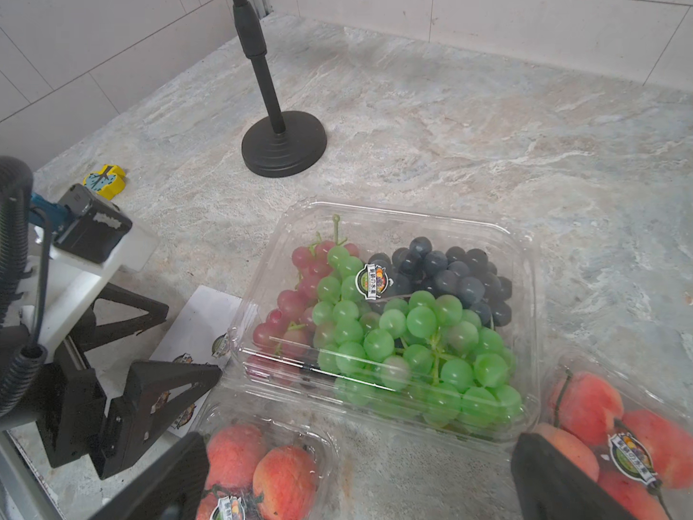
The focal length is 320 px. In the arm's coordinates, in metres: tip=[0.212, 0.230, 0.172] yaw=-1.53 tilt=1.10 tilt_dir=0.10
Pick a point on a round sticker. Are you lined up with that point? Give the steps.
Round sticker: at (371, 278)
Spot straight below the gripper: (386, 487)
Offset right in the image ~ -0.001 m
Offset up in the image ~ 0.103 m
Image right, in the arm's axes = (cos(yaw), sin(yaw)) = (cos(-1.53), sin(-1.53)) = (0.041, -0.999)
Image up, in the arm's axes = (-sin(yaw), cos(yaw)) = (0.999, 0.041)
Move = offset right * image right + offset up * image up = -0.001 * (0.041, -0.999) + 0.103 * (0.999, 0.041) = (0.103, 0.005) m
New position = tip + move = (0.212, 0.230) + (0.103, 0.005) = (0.315, 0.235) m
Distance to move = sqrt(0.103**2 + 0.005**2) = 0.103 m
Lined up (within 0.02 m)? 0.103 >= 0.02, so no
